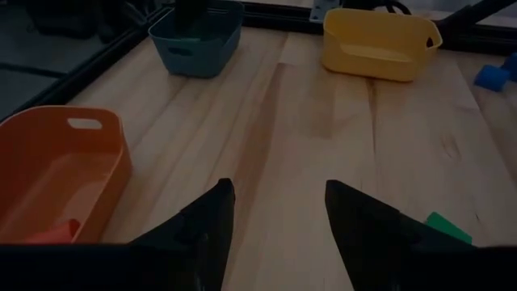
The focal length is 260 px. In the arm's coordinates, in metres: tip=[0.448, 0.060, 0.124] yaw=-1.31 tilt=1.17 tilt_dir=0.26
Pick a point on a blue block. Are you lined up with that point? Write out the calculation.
Blue block: pixel (493, 77)
Going straight down, the gripper lands: below the image
Error right in the image ≈ 0.312 m
Error up in the image ≈ 0.264 m
Image right, in the arm's axes = (cos(yaw), sin(yaw)) = (cos(-1.31), sin(-1.31)) = (0.258, -0.966)
Image up, in the arm's axes = (-sin(yaw), cos(yaw)) = (0.966, 0.258)
Move = error right × image right + error up × image up = 0.312 × (0.258, -0.966) + 0.264 × (0.966, 0.258) = (0.336, -0.233) m
Goal = tip + move = (0.448, 0.060) + (0.336, -0.233) = (0.784, -0.173) m
Length of the move = √(0.336² + (-0.233)²) = 0.409 m
Lined up (within 0.02 m)? 0.409 ≥ 0.02, so no
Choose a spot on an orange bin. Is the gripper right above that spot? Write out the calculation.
Orange bin: pixel (65, 166)
Going straight down, the gripper lands: below the image
Error right in the image ≈ -0.202 m
Error up in the image ≈ 0.108 m
Image right, in the arm's axes = (cos(yaw), sin(yaw)) = (cos(-1.31), sin(-1.31)) = (0.258, -0.966)
Image up, in the arm's axes = (-sin(yaw), cos(yaw)) = (0.966, 0.258)
Move = error right × image right + error up × image up = -0.202 × (0.258, -0.966) + 0.108 × (0.966, 0.258) = (0.052, 0.223) m
Goal = tip + move = (0.448, 0.060) + (0.052, 0.223) = (0.500, 0.283) m
Length of the move = √(0.052² + 0.223²) = 0.229 m
Lined up (within 0.02 m)? 0.229 ≥ 0.02, so no
